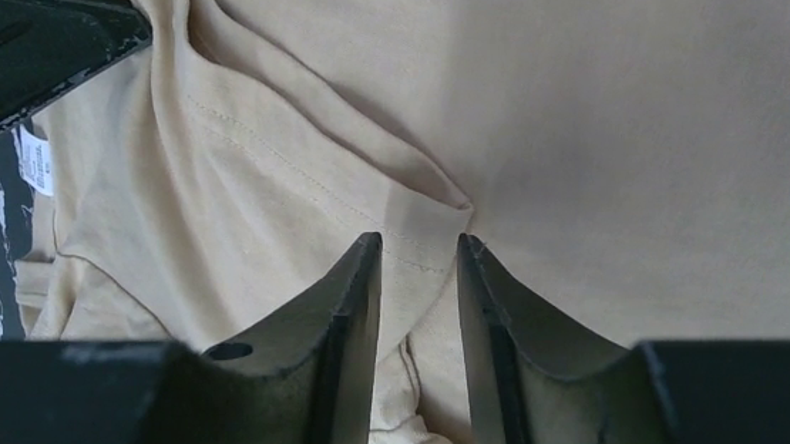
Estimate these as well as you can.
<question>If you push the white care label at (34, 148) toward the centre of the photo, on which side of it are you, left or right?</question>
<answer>Left.</answer>
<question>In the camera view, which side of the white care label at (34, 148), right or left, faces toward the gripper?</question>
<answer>Right.</answer>
